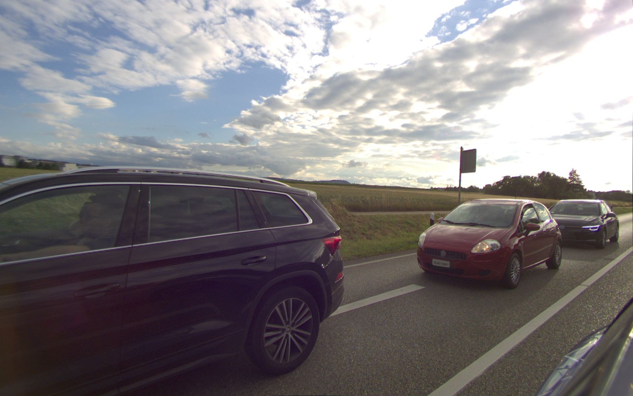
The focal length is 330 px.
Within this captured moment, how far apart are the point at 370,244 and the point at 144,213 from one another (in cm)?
848

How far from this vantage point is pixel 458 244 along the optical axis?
5.46m

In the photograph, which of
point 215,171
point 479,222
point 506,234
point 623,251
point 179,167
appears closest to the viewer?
point 179,167

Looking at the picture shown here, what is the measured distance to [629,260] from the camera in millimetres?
7787

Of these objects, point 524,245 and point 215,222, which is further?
point 524,245

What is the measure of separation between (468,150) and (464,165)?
686 millimetres

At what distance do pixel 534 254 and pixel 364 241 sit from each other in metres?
5.29

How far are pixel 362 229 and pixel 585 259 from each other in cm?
727

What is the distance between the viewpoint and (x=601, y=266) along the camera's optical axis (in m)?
7.09

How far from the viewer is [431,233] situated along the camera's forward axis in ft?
20.0

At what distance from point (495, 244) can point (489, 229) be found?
1.13 feet

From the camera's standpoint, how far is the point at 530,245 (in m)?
5.80

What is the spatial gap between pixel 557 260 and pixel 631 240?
782 centimetres

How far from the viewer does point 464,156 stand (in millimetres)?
15062

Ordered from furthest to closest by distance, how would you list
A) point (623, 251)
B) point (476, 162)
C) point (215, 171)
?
point (476, 162) > point (623, 251) > point (215, 171)

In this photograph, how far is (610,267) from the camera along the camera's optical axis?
7040 mm

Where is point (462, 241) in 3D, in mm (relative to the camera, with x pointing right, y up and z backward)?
(2517, -758, -5499)

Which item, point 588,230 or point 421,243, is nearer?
point 421,243

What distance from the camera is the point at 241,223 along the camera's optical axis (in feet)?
8.73

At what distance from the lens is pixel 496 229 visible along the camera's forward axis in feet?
18.4

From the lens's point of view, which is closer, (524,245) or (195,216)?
(195,216)

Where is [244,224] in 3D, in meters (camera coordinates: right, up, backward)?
(-0.56, -0.24, -2.70)

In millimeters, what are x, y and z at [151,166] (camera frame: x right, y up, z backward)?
(-1135, 191, -2304)
